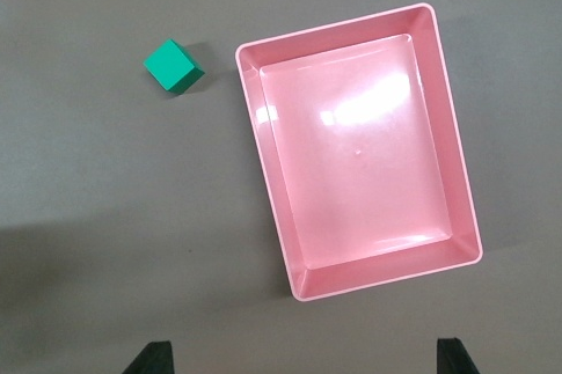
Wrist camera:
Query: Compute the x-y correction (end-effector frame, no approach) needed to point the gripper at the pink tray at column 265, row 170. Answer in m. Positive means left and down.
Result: (0.070, -0.031)
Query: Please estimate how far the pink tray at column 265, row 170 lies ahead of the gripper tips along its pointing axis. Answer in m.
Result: 0.390
